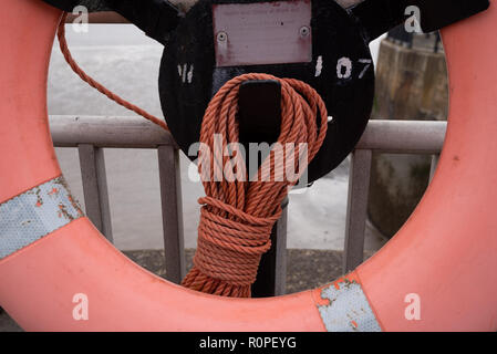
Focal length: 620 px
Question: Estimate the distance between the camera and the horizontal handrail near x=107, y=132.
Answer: Approximately 88.9 centimetres

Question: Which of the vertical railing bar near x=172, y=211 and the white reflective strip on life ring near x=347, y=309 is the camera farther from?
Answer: The vertical railing bar

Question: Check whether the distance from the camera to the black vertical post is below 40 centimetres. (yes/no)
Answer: No

